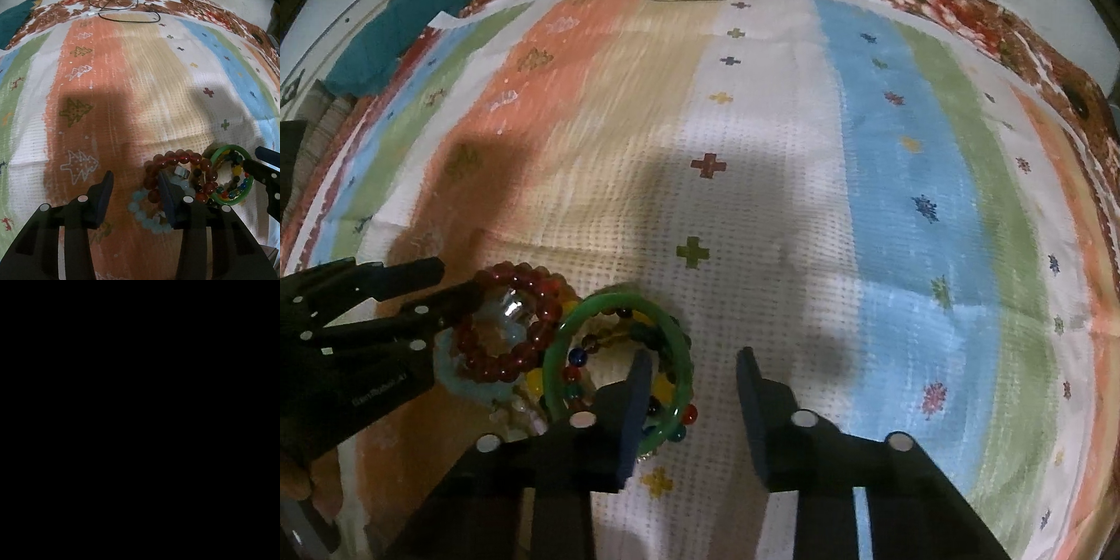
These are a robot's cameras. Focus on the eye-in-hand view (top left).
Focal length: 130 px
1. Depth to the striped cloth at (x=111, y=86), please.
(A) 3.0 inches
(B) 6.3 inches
(B)
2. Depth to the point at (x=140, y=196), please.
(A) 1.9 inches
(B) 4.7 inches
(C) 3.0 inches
(B)
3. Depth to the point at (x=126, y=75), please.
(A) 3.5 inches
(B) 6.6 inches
(B)
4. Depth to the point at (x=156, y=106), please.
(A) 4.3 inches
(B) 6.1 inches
(B)
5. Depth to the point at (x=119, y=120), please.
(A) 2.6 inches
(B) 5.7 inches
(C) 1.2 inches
(B)
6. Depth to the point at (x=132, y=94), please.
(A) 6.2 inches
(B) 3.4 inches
(A)
